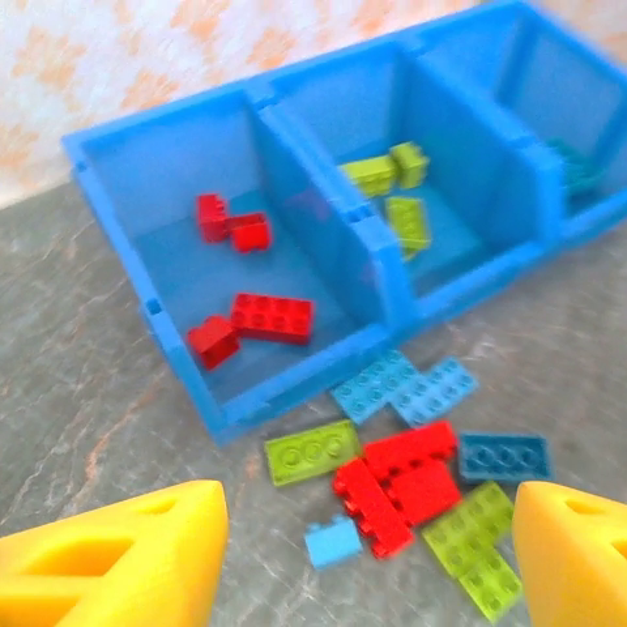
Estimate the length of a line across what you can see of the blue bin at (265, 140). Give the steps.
Real size ≈ 24.9 cm
Edges: (327, 55), (457, 314)
Apparent size = √((457 - 327)² + (314 - 55)²) = 290 px
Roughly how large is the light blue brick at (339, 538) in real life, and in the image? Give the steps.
Real size ≈ 3.1 cm
Edges: (309, 549), (357, 533)
Apparent size = √((357 - 309)² + (549 - 533)²) = 51 px
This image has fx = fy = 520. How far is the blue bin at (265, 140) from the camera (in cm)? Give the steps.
Depth = focal length × real size / apparent size = 520 × 24.9 / 290 = 44.6 cm
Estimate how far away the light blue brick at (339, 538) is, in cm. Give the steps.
Depth = focal length × real size / apparent size = 520 × 3.1 / 51 = 31.6 cm
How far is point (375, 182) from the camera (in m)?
0.490
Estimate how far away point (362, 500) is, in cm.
33.3
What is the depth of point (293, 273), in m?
0.454
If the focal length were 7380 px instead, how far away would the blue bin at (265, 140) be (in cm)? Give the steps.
Depth = focal length × real size / apparent size = 7380 × 24.9 / 290 = 633.7 cm
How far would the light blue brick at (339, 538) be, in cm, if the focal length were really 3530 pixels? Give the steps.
Depth = focal length × real size / apparent size = 3530 × 3.1 / 51 = 214.6 cm
